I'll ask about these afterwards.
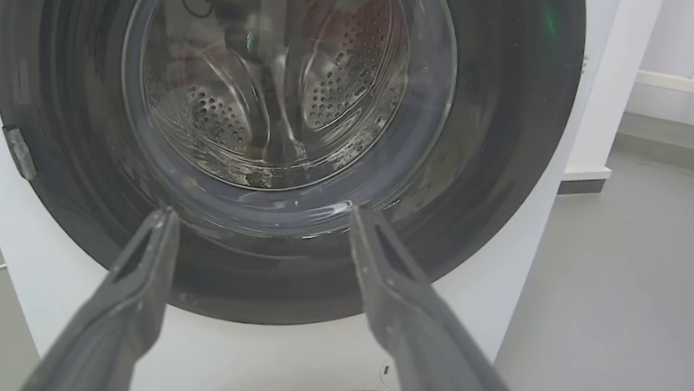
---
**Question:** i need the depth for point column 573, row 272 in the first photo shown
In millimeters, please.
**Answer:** 1026 millimeters

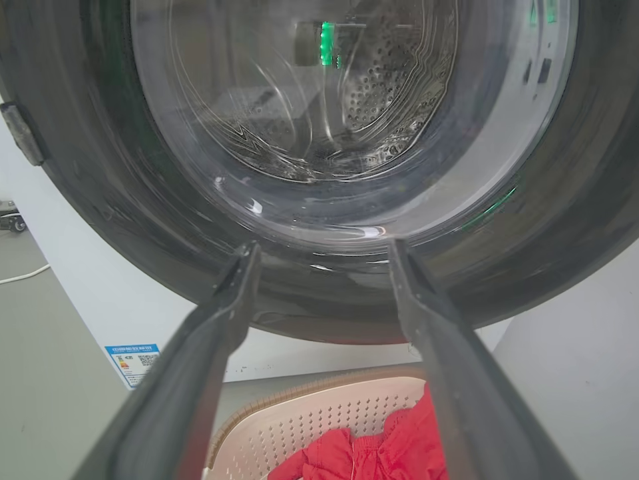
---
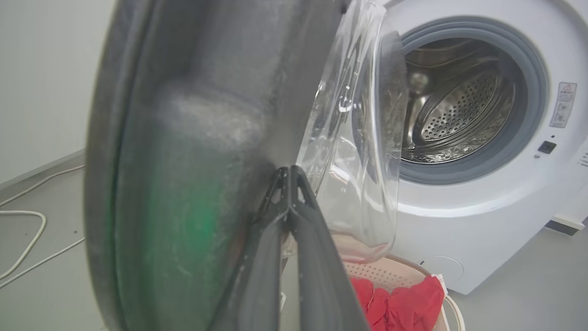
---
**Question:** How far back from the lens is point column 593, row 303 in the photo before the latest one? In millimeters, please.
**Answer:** 697 millimeters

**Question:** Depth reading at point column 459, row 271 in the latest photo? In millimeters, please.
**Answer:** 609 millimeters

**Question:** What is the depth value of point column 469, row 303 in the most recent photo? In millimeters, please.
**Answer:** 657 millimeters

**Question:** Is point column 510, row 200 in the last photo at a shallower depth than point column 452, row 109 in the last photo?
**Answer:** yes

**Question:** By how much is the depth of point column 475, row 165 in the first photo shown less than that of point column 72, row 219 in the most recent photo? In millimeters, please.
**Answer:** 229 millimeters

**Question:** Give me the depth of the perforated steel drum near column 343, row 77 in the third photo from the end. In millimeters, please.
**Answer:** 461 millimeters

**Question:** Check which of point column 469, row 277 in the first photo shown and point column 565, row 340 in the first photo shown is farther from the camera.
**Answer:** point column 565, row 340 in the first photo shown

